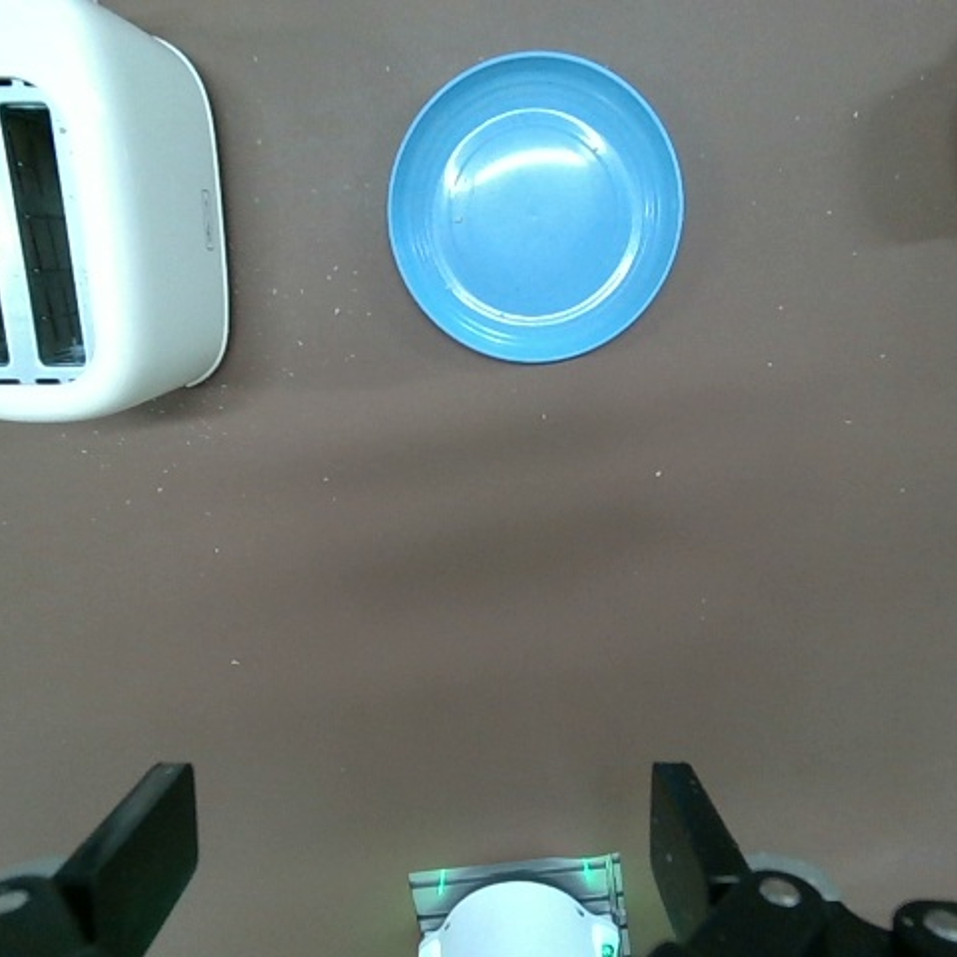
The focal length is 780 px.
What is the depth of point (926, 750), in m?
0.668
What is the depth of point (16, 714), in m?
0.662
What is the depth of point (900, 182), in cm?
53.3
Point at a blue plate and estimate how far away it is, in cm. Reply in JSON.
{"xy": [537, 200], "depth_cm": 53.2}
